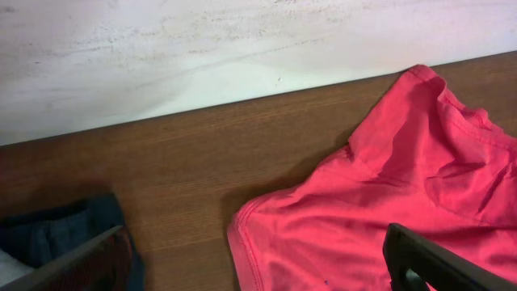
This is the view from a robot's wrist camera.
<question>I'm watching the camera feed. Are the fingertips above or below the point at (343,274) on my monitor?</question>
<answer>above</answer>
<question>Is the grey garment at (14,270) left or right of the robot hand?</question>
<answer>left</answer>
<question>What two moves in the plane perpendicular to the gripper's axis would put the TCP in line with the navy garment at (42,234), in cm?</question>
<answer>left 18.6cm, down 9.4cm</answer>
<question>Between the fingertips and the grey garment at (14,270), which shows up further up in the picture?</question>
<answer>the fingertips</answer>
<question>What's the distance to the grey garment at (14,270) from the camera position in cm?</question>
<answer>20.7cm</answer>
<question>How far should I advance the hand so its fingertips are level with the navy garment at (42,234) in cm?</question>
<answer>9.6cm</answer>
